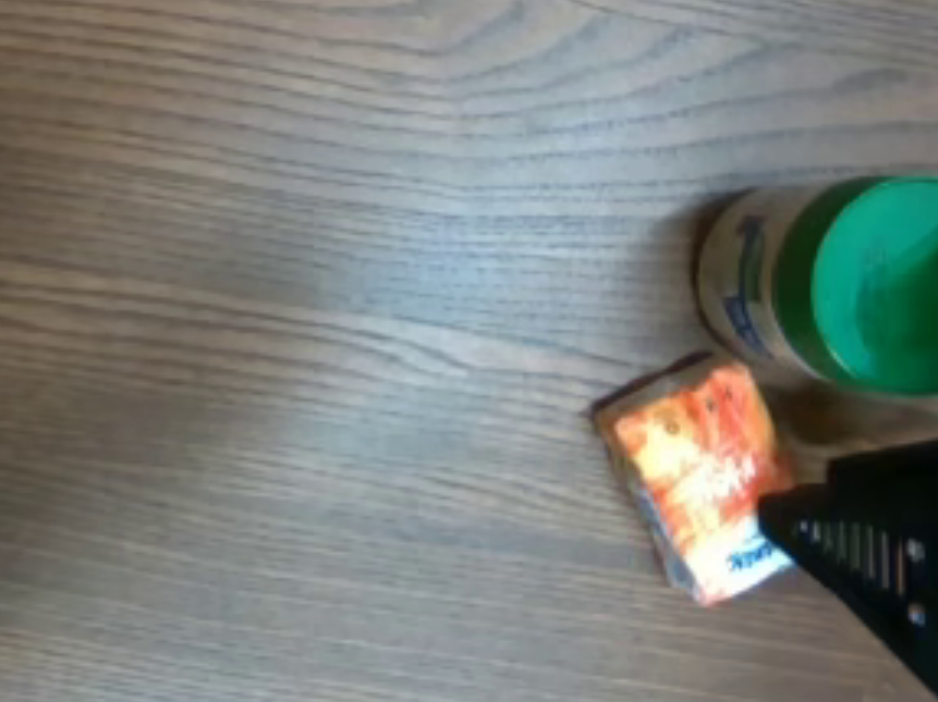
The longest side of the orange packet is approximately 7.9 cm.
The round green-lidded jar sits 30.8 cm from the camera.
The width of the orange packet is 5.3 cm.
